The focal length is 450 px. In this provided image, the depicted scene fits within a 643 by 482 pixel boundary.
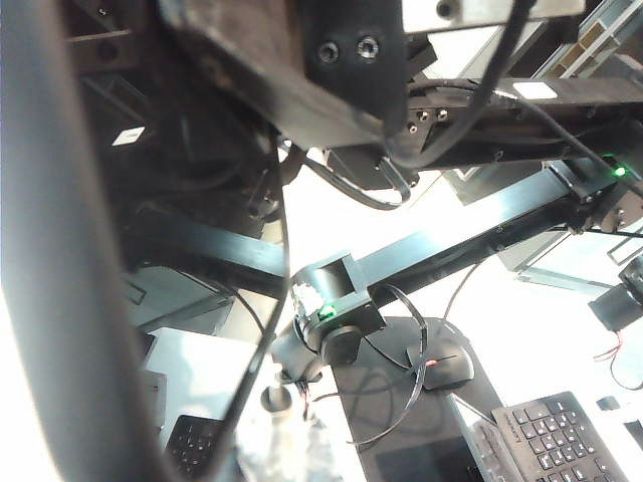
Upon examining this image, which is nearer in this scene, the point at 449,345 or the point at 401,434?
the point at 401,434

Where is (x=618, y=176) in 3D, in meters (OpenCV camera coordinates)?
(0.209, -0.048, 0.333)

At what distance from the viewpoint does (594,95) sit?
12.48 inches

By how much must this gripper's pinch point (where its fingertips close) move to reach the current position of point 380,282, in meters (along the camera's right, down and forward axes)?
(0.053, -0.003, 0.298)

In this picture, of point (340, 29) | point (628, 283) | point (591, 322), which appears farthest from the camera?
point (591, 322)

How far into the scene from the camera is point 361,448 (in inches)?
18.74

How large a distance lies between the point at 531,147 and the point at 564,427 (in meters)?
0.487

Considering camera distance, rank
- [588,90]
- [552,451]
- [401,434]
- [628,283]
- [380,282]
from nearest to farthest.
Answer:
[588,90]
[380,282]
[401,434]
[552,451]
[628,283]

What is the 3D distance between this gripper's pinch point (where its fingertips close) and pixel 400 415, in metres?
0.475

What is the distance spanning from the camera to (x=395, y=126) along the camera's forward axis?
12.8cm

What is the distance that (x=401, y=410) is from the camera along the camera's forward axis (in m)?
0.537

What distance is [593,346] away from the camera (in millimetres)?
777

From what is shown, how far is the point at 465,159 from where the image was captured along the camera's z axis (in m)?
0.295

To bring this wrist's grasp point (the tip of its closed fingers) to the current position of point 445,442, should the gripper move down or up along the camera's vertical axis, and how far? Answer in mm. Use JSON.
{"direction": "down", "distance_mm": 199}

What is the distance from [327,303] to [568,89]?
9.51 inches

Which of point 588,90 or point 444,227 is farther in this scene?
point 444,227

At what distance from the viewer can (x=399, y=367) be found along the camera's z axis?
578 millimetres

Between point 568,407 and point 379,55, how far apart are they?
0.686m

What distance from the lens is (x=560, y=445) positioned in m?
0.608

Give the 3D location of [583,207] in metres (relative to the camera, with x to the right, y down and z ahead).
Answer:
(0.200, -0.028, 0.362)

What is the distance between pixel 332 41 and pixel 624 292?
0.757 m

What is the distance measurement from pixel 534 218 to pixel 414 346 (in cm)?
27.6

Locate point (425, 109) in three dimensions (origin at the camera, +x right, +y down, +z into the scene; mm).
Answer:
(53, -74, 254)

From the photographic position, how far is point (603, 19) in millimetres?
2477

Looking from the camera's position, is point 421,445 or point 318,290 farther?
point 421,445

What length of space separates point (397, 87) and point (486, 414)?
58.4 centimetres
